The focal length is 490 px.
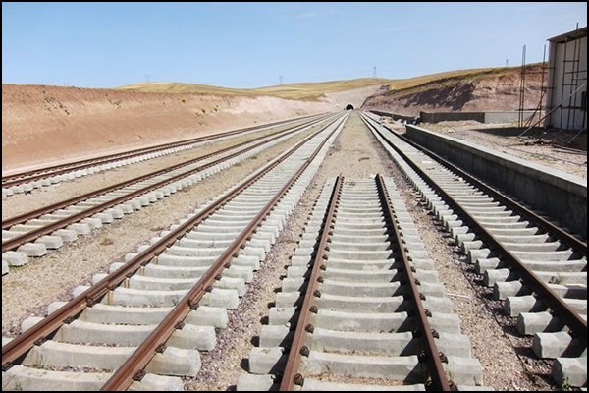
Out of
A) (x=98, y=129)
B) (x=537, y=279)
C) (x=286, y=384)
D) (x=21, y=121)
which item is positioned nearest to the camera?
(x=286, y=384)

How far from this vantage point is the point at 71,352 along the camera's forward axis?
16.3 feet

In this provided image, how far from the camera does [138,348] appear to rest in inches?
187

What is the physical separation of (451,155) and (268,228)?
14.8m

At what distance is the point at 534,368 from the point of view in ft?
16.1

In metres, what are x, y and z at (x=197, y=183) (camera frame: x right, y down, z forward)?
(-3.20, -0.44, 16.27)

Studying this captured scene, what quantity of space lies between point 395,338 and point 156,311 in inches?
109

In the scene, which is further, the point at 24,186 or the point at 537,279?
the point at 24,186

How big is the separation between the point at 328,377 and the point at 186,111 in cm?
5129

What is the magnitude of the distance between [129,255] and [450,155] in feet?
58.0

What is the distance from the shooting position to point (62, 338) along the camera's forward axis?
5.44 m

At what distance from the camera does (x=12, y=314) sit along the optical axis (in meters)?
6.33

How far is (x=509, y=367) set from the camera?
4957 mm

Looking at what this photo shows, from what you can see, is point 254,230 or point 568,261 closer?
point 568,261

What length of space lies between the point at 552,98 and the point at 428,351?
31.1 metres

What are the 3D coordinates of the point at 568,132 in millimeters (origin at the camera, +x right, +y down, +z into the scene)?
(15383, -3605, 27578)

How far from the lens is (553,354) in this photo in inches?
197

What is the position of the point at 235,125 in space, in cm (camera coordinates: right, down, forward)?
(-749, -897, 6203)

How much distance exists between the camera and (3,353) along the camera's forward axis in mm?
4793

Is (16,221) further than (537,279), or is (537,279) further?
(16,221)

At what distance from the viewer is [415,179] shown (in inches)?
624

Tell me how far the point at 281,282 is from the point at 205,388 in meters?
2.83

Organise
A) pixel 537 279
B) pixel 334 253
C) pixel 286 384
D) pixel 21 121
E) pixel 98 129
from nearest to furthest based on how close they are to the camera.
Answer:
pixel 286 384, pixel 537 279, pixel 334 253, pixel 21 121, pixel 98 129
